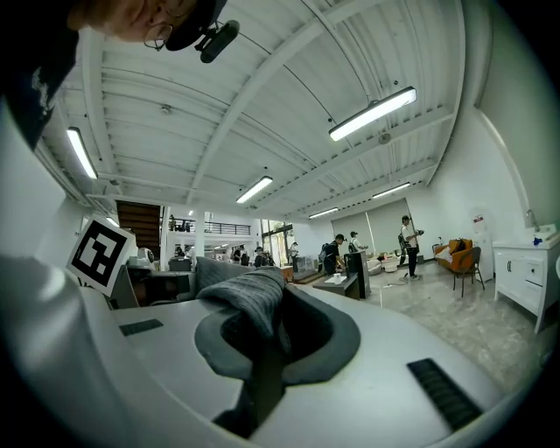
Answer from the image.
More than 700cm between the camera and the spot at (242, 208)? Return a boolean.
False
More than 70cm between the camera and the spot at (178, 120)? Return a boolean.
True
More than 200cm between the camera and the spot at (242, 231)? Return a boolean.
True
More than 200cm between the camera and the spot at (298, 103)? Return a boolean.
False
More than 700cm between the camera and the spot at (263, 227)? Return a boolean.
False
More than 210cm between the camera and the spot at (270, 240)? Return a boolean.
True
